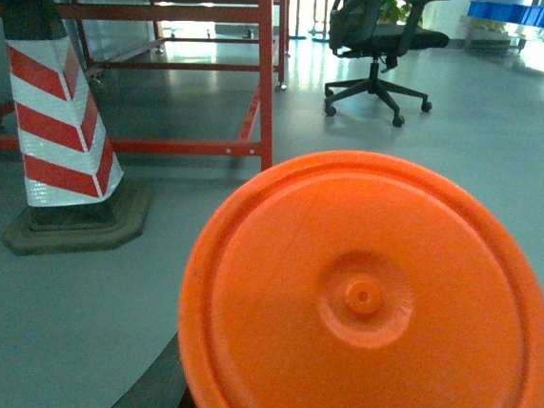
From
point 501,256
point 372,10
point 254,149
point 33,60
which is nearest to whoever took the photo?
point 501,256

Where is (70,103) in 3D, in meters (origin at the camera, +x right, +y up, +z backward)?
(-0.505, 0.252, -0.981)

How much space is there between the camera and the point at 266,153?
52.69 inches

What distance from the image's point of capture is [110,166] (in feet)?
3.791

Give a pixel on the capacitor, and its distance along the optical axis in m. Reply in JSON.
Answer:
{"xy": [365, 296], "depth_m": 0.065}

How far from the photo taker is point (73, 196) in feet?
3.494

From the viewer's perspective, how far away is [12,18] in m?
0.900

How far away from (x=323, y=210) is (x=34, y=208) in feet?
3.938

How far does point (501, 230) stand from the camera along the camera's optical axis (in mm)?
65

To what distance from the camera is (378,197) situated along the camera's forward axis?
2.56 inches

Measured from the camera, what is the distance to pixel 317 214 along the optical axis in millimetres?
66

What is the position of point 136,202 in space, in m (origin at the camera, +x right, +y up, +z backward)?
(-0.426, 0.004, -1.227)

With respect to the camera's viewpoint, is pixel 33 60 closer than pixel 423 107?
Yes

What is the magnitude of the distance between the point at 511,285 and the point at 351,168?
0.110 ft

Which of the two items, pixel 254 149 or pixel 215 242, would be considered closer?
pixel 215 242

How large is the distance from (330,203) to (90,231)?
115.2 cm

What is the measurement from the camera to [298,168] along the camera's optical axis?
0.068 meters
